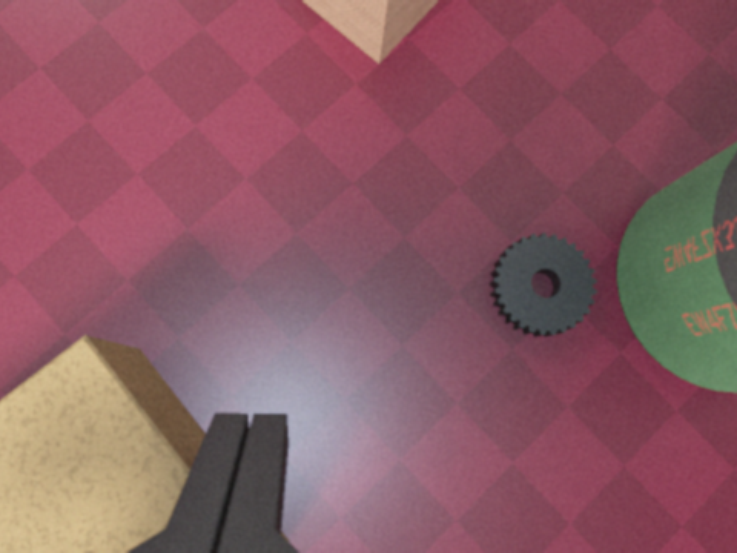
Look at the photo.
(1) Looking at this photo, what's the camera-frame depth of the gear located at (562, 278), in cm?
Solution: Roughly 20.0 cm
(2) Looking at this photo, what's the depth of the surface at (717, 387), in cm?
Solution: Roughly 19.4 cm
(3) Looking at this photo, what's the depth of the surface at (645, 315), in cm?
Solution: Roughly 19.0 cm
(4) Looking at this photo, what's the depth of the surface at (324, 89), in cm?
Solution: Roughly 21.5 cm
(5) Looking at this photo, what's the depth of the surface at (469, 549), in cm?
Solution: Roughly 19.3 cm
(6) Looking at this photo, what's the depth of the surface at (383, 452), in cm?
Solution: Roughly 19.7 cm
